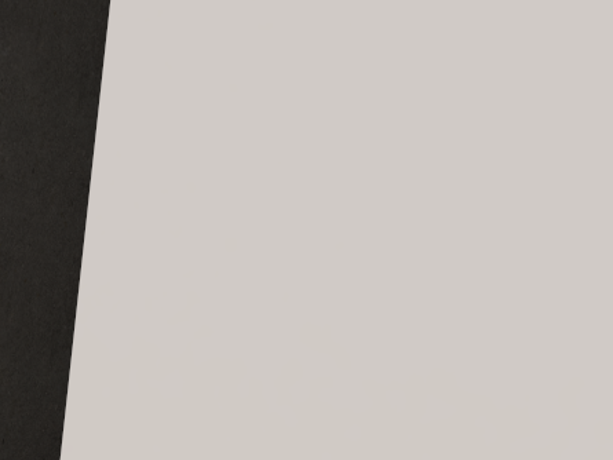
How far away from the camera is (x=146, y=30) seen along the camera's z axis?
1.80 meters

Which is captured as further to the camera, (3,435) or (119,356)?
(3,435)

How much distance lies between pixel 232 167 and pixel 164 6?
0.86 feet

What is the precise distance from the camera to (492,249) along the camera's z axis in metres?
1.57

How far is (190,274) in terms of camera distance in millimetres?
1757

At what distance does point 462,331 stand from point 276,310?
10.6 inches

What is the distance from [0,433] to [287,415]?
317cm

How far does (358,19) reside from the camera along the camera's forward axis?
1663mm

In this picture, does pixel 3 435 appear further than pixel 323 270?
Yes

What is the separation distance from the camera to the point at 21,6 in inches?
176

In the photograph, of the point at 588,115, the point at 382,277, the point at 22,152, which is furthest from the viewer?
the point at 22,152

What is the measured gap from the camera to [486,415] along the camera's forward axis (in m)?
1.57

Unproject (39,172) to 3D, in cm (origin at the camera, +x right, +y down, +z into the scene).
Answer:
(-99, -21, 466)

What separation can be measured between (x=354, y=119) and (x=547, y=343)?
0.40 metres

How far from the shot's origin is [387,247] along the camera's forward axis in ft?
5.36

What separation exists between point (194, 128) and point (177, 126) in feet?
0.10

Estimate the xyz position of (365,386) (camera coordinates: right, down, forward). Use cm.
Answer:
(8, 21, 164)

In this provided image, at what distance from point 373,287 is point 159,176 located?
37cm

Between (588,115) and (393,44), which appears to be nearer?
(588,115)

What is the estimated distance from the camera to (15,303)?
462 cm

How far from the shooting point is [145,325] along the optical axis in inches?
70.2

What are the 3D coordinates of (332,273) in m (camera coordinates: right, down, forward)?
(0.04, 0.06, 1.67)

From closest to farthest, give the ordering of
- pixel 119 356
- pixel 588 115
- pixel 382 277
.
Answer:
pixel 588 115, pixel 382 277, pixel 119 356
